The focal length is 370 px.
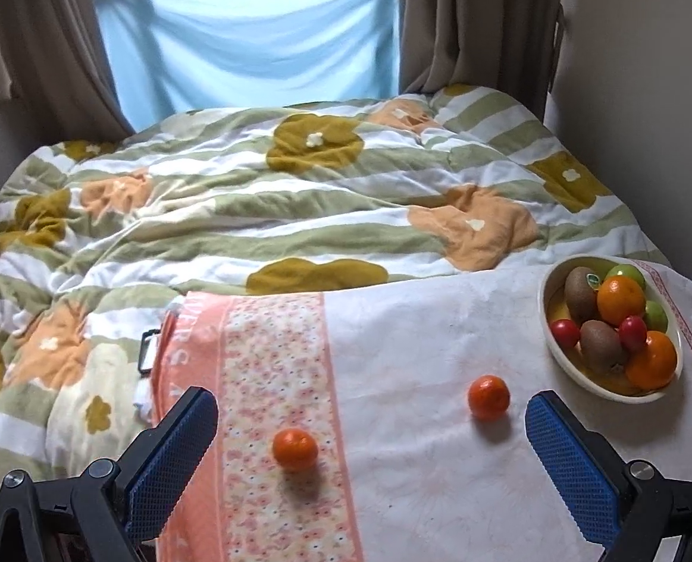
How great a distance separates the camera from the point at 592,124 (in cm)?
97.5

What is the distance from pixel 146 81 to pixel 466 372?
1530mm

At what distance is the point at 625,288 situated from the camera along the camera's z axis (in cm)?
28.6

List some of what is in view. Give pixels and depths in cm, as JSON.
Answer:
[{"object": "cream bowl", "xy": [548, 304], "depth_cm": 35.5}, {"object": "tablecloth", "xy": [435, 518], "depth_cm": 23.8}, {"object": "flowered quilt", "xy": [286, 203], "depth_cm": 77.8}]

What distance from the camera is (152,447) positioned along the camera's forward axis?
0.077 m

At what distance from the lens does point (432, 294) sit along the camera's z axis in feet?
1.288

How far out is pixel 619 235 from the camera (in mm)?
628

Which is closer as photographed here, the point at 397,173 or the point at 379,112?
the point at 397,173

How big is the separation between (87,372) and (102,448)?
0.154 meters

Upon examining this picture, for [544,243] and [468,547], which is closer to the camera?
[468,547]

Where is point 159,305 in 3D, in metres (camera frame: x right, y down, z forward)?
(-0.361, 0.046, 0.641)

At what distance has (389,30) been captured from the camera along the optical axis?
1.162 m

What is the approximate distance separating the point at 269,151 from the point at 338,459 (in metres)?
0.824

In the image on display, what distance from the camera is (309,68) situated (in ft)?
4.101

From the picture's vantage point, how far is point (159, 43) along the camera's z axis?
3.457 feet

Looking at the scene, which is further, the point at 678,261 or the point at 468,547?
the point at 678,261

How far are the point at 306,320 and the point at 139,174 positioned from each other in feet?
2.694

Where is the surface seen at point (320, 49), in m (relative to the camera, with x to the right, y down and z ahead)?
(-0.114, -0.890, 1.202)
